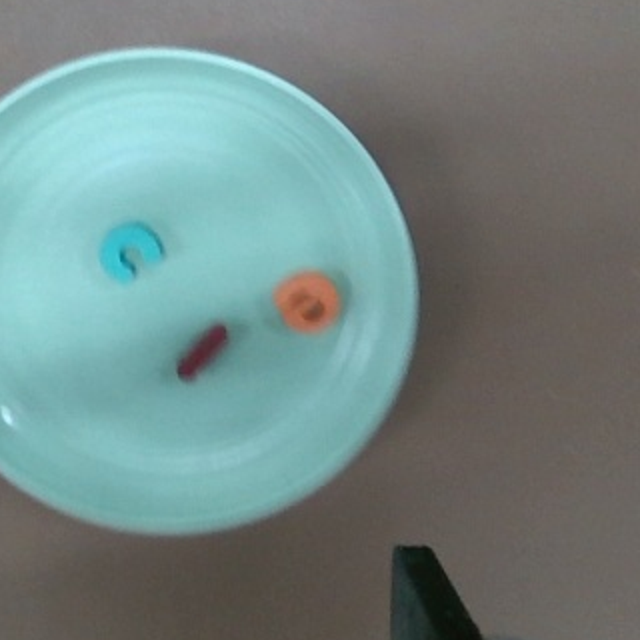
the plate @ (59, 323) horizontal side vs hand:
left
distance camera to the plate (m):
0.324
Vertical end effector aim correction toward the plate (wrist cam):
up
